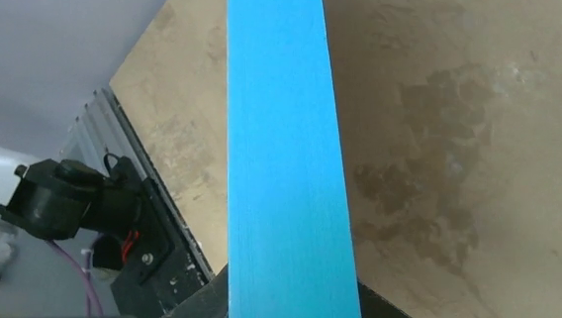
So how far away from us is point (343,150) in this picture? Measure in centimeters. -> 40.6 cm
Does the camera see point (419,45) from a shorter distance than point (220,286)? -> no
Could you work out the distance between point (467,256) and point (419,45)? Measure in centimeters. -> 19.6 cm
Depth reading at point (191,108)? Measure in centimeters. -> 57.9 cm
Which one is less deep in the scene, point (198,68) or point (467,256)? -> point (467,256)
depth from camera for point (354,19)
Measure in centimeters. -> 45.3 cm
Q: distance between point (220,286) and point (198,68)? Measure in centimeters. -> 53.6 cm
